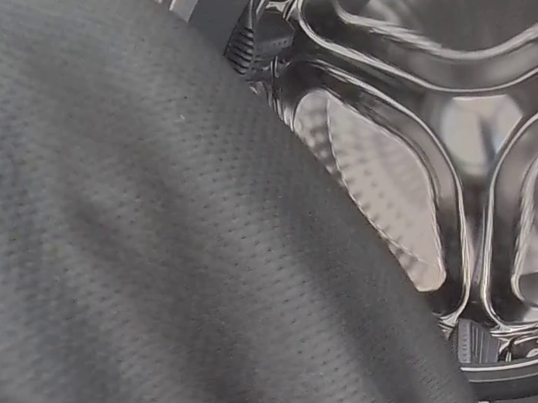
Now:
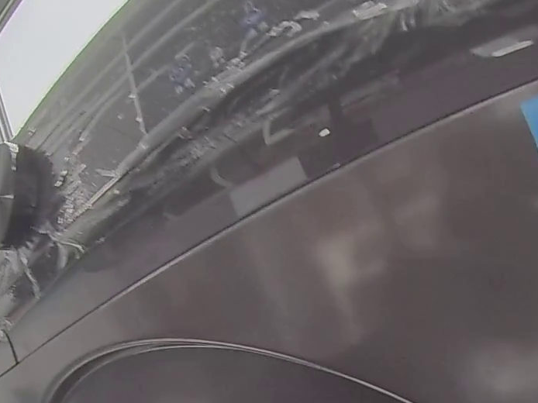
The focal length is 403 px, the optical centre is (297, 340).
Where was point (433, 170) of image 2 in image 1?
out of view
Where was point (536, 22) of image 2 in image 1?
out of view
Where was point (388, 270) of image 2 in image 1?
out of view
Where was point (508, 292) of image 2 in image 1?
out of view
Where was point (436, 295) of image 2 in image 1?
out of view
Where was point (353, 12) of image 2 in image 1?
out of view
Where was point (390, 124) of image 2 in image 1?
out of view
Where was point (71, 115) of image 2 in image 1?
out of view
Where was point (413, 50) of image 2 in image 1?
out of view
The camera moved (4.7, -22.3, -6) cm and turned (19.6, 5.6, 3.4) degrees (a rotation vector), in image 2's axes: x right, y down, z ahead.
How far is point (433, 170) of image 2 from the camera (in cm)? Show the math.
Match in image 1: out of view, so can't triangulate
Depth by eye ~ 11.4 cm
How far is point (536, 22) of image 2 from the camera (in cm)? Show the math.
Match in image 1: out of view, so can't triangulate
Depth by eye ~ 8.6 cm
